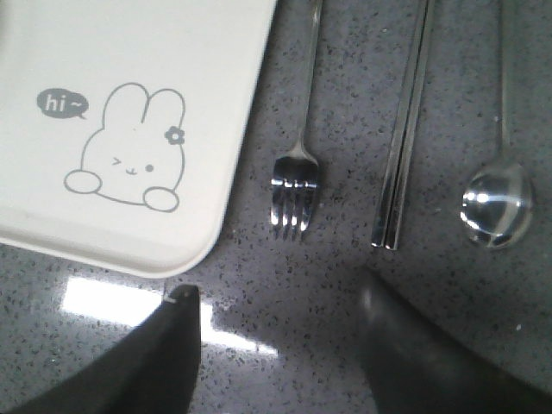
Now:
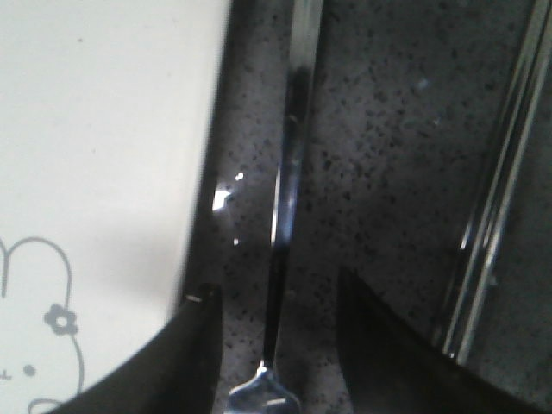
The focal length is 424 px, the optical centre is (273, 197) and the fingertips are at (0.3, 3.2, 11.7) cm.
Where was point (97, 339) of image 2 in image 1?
[195, 146]
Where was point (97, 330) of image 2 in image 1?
[195, 141]
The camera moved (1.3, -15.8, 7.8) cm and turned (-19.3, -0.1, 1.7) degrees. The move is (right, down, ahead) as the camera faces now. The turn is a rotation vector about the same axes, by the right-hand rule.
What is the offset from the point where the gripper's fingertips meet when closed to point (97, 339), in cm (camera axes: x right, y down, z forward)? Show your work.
Match in image 1: (195, 146)
Lens distortion: small
Without the rotation = (195, 146) rotated by (19.3, 0.1, -1.7) degrees = (184, -8)
Disparity in y = -8 - 339 = -347 px
Pixels from centre = -8 - 197 = -205 px
Depth = (focal length * move down - pixels from centre * move ahead) / disparity = (424 * (-15.8) - (-205) * 7.8) / (-347) = (-6699.2 - (-1599)) / (-347) = -5100.2 / (-347) = 14.7 cm
Right of the camera = (x - centre x) * depth / focal length = (97 - 273) * 14.7 / 424 = -6.1 cm
Down from the camera = (y - centre y) * depth / focal length = (339 - 197) * 14.7 / 424 = 4.9 cm
From the fingertips = (right, down, depth) - fingertips = (-6.1, 4.9, 14.7) - (0.3, 3.2, 11.7) = (-6.4, 1.7, 3.0) cm
Between the fingers? no
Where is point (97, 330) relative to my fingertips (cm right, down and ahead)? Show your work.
Match in image 1: (195, 141)
Lens distortion: small
Without the rotation = (195, 141) rotated by (19.3, 0.1, -1.7) degrees = (183, -15)
Disparity in y = -15 - 330 = -345 px
Pixels from centre = -15 - 197 = -212 px
Depth = (focal length * move down - pixels from centre * move ahead) / disparity = (424 * (-15.8) - (-212) * 7.8) / (-345) = (-6699.2 - (-1653.6)) / (-345) = -5045.6 / (-345) = 14.6 cm
Right of the camera = (x - centre x) * depth / focal length = (97 - 273) * 14.6 / 424 = -6.1 cm
Down from the camera = (y - centre y) * depth / focal length = (330 - 197) * 14.6 / 424 = 4.6 cm
From the fingertips = (right, down, depth) - fingertips = (-6.1, 4.6, 14.6) - (0.3, 3.2, 11.7) = (-6.4, 1.4, 2.9) cm
Between the fingers? no
